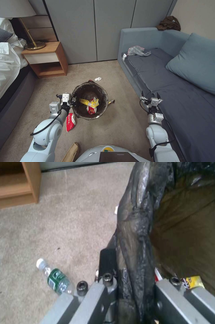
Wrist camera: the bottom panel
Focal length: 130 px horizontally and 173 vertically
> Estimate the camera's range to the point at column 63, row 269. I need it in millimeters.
621 mm
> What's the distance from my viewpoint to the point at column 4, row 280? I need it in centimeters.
60.4 cm
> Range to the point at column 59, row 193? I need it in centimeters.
95.7 cm
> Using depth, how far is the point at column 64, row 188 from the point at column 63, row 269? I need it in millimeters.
550 mm
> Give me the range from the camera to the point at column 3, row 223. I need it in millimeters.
794 mm
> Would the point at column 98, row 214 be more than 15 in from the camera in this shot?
yep
